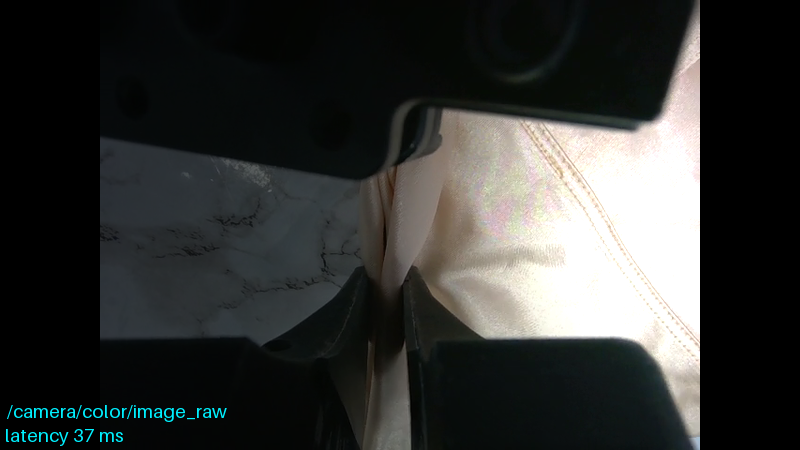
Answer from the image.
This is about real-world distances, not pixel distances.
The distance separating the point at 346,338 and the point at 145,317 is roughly 4.6 in.
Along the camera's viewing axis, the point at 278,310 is 6.1 in out.
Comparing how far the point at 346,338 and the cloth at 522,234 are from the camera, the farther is the cloth at 522,234.
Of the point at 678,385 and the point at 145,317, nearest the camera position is the point at 145,317.
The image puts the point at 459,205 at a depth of 5.8 in.
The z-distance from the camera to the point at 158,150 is 5.1 in.
